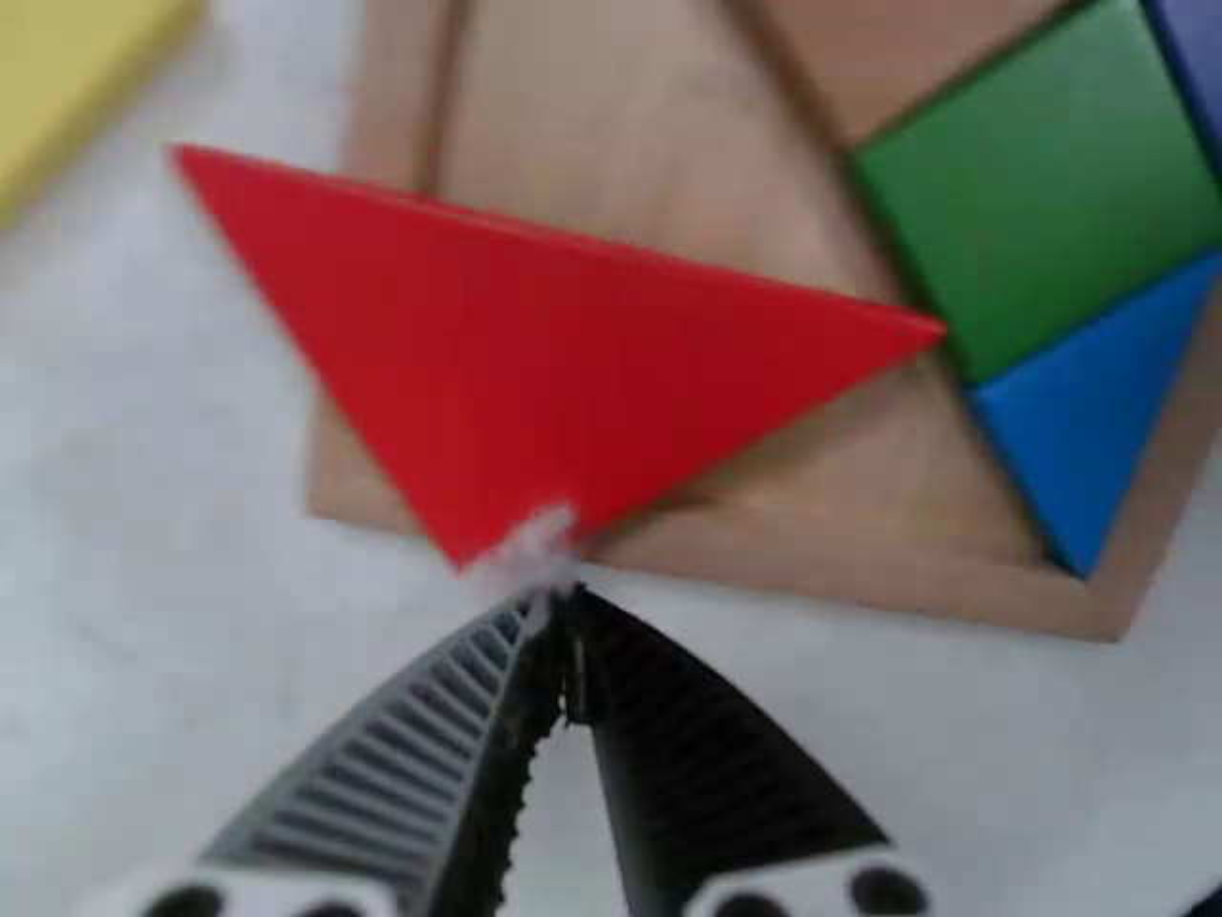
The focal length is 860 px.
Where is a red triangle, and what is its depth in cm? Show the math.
Pixel: (520, 367)
Edges: (487, 548), (560, 233)
Span in pixels = sqrt((560 - 487)**2 + (548 - 233)**2) = 323 px
True span ~ 4.7 cm
Distance from the camera = focal length * true span / span in pixels = 860 * 4.7 / 323 = 12.5 cm
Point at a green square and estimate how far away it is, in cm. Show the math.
Pixel: (1051, 186)
Edges: (982, 71), (1115, 298)
Span in pixels = sqrt((1115 - 982)**2 + (298 - 71)**2) = 263 px
True span ~ 3.4 cm
Distance from the camera = focal length * true span / span in pixels = 860 * 3.4 / 263 = 11.1 cm
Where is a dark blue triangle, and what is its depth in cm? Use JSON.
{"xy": [1072, 415], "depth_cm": 11.8}
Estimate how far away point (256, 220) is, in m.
0.115
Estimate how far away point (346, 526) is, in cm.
13.5
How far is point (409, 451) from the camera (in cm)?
12.5
